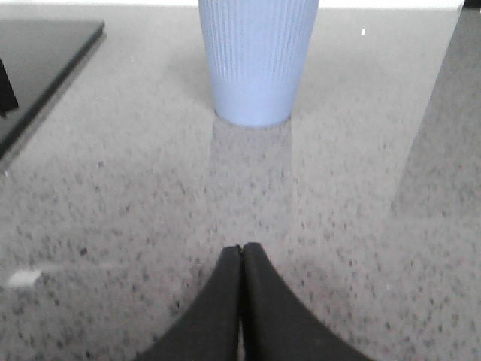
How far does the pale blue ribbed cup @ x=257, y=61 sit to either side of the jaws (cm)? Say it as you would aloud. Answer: Right: one centimetre
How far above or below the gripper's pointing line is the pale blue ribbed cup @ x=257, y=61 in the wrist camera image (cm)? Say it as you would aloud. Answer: Up: six centimetres
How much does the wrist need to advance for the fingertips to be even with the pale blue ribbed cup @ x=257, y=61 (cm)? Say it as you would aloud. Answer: Thirteen centimetres
